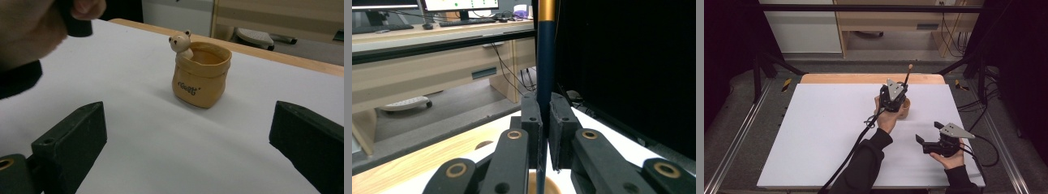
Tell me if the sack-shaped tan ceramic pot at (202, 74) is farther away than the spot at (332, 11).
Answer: no
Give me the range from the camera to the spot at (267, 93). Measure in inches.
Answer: 11.6
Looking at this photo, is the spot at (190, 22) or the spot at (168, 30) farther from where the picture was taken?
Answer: spot at (190, 22)
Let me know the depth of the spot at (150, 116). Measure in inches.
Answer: 10.2
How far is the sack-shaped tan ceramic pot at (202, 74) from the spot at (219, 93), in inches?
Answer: 2.0
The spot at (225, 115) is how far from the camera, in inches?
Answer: 10.1
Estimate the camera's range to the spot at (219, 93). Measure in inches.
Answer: 10.4
